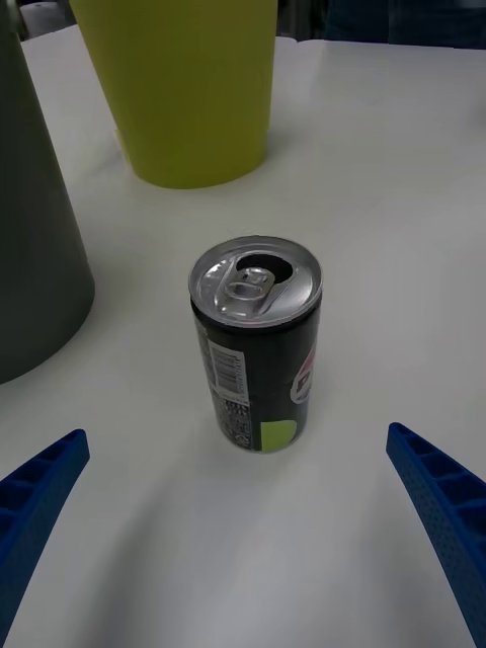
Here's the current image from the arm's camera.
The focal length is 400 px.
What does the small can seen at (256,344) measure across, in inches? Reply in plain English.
The small can seen at (256,344) is approximately 1.9 inches in width.
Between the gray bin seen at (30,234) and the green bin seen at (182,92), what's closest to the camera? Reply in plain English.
Comparing how far the gray bin seen at (30,234) and the green bin seen at (182,92) are from the camera, the nearer is the gray bin.
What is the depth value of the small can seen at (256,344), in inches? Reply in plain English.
Seen from the camera, the small can seen at (256,344) lies at a depth of 5.7 inches.
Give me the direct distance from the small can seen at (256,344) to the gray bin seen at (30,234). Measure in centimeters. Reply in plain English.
Measured in 3D, the distance from the small can seen at (256,344) to the gray bin seen at (30,234) is 15.7 centimeters.
